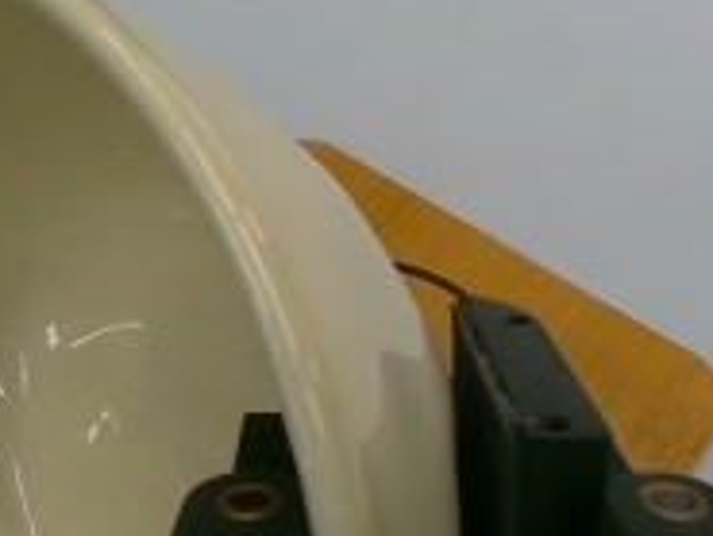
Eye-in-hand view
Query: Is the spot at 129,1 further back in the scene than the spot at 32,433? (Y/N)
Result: Y.
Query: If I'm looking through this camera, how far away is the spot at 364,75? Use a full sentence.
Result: The estimated depth of the spot at 364,75 from the camera is 27.4 cm.
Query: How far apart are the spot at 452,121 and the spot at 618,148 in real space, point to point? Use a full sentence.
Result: The distance of the spot at 452,121 from the spot at 618,148 is about 5.0 cm.
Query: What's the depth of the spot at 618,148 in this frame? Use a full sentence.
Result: The distance between the lens and the spot at 618,148 is 25.1 cm.
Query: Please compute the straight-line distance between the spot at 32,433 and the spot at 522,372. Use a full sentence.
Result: Going straight from the spot at 32,433 to the spot at 522,372 covers 12.0 cm.
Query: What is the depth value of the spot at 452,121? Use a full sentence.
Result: From the lens, the spot at 452,121 is about 26.0 cm away.
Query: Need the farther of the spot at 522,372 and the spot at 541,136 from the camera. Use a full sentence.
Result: From the camera's viewpoint, the farther of the spot at 522,372 and the spot at 541,136 is the spot at 541,136.
